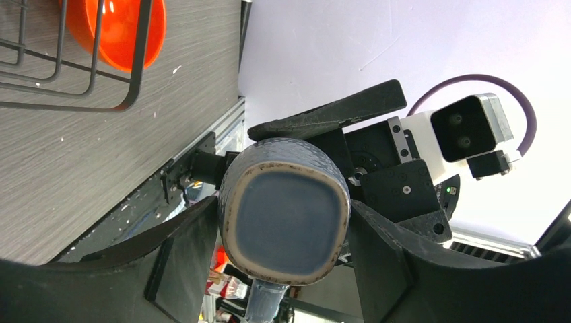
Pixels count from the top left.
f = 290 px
- Measure the sideways offset of the orange-red bowl at pixel 118,38 from the jaws. In mm, please. Answer in a sentence.
- It's 175 millimeters to the left.
- The dish rack at pixel 22,52, left or right of the fingertips, and how much, in mm? Reply in plain English.
- Roughly 207 millimeters to the left for the dish rack at pixel 22,52.
- how much further forward from the gripper tips to the dish rack at pixel 22,52
In mm, please. Tell me briefly.
- 135 millimeters.
